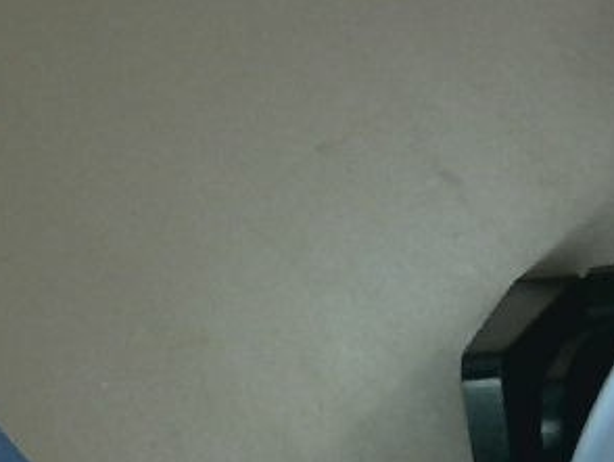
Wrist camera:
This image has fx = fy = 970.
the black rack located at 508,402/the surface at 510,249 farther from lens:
surface at 510,249
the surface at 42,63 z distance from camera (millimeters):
260
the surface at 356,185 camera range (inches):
9.4
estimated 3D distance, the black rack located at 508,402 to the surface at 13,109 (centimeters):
16.4
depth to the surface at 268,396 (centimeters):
25.2
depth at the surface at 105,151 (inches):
10.1
